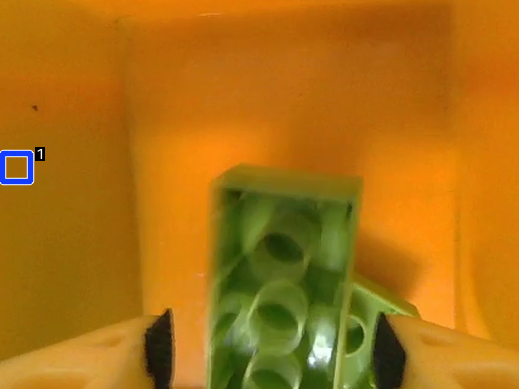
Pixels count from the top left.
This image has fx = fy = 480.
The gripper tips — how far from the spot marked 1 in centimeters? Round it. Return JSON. {"value_cm": 7}
